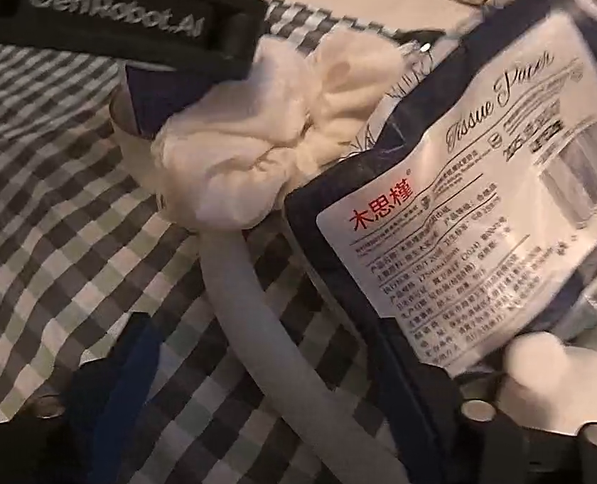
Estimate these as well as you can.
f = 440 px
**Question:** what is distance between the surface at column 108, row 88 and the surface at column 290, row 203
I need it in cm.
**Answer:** That's roughly 16.1 cm.

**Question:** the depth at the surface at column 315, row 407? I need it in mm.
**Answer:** That's 120 mm.

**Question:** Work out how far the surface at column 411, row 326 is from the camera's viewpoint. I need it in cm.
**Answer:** About 12.3 cm.

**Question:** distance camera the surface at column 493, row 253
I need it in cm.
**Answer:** About 11.8 cm.

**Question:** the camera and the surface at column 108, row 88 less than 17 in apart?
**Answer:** Yes.

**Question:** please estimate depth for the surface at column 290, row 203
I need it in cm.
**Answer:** Maybe 12.7 cm.

